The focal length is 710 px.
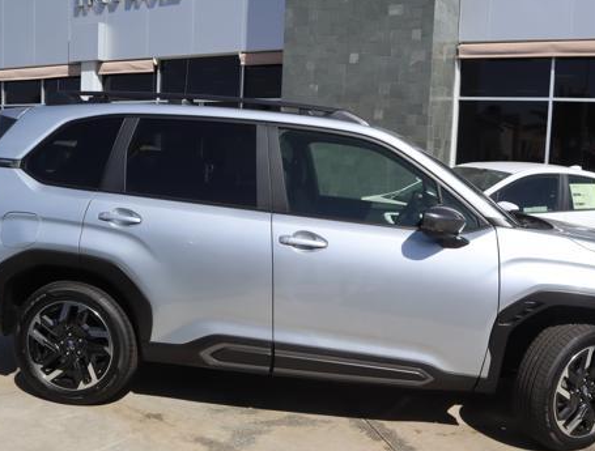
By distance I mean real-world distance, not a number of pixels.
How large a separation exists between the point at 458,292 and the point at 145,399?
2.09 m

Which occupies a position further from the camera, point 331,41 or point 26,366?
point 331,41

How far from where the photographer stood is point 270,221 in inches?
156

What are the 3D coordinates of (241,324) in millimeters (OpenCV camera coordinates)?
(-314, 559, 3996)

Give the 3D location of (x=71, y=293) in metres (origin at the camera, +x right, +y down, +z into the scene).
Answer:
(-1.31, 0.40, 4.18)

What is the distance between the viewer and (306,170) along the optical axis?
4.23m

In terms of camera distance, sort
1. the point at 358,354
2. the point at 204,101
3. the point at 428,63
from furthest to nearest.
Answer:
1. the point at 428,63
2. the point at 204,101
3. the point at 358,354

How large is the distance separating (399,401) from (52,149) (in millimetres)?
2719

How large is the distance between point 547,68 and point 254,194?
8990 mm

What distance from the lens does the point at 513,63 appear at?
466 inches

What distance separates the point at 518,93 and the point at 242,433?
9.39 m

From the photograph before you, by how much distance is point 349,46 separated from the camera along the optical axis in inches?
478

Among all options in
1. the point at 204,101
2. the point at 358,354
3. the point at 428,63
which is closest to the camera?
the point at 358,354

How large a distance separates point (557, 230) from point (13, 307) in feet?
10.9

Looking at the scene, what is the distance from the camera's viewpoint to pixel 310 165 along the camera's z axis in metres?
4.25

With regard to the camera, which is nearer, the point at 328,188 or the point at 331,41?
the point at 328,188

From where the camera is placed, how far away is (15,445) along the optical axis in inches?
148

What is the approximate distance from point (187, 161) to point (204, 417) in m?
1.53

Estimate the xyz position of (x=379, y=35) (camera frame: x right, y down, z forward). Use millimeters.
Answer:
(1371, -3145, 11794)

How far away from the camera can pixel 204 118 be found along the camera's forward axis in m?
4.28

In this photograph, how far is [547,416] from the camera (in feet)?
12.5

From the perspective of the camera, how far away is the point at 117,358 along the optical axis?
414 centimetres

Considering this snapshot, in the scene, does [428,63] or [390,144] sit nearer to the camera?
[390,144]
